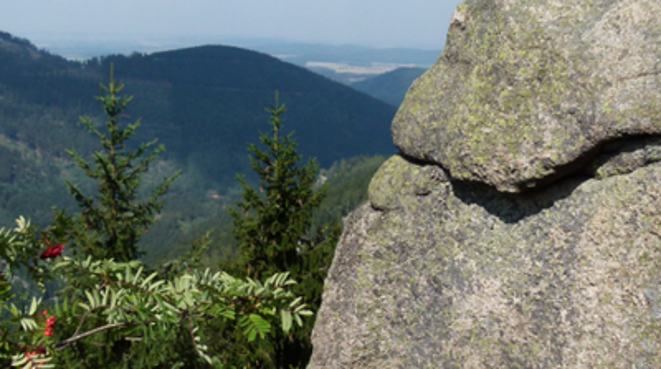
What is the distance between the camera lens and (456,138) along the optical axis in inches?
246

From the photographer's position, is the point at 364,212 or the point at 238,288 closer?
the point at 238,288

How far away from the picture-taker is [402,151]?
271 inches

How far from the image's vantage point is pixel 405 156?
696 cm

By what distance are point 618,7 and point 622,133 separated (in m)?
1.13

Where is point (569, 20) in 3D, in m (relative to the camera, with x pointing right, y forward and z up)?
(2.06, 5.83, 1.41)

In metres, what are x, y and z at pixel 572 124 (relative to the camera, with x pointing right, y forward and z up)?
(1.98, 5.54, 0.49)

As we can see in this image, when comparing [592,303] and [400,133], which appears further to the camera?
[400,133]

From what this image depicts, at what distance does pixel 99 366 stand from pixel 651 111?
26.6ft

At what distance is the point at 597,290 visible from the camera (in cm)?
548

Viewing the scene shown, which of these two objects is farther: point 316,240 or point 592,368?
point 316,240

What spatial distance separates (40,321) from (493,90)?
3998mm

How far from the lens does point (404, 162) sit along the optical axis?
274 inches

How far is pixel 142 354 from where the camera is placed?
30.5ft

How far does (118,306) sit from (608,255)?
12.2 ft

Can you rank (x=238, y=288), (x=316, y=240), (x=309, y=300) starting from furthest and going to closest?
1. (x=316, y=240)
2. (x=309, y=300)
3. (x=238, y=288)

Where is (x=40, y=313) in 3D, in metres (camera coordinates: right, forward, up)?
(-1.88, 4.69, -0.84)

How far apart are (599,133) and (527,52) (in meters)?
1.00

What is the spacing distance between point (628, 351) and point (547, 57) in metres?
2.49

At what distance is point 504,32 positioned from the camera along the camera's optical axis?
6128 mm

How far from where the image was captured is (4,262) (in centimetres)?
524

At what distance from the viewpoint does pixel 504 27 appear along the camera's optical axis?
615cm

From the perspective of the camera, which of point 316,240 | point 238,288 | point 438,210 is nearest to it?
point 238,288
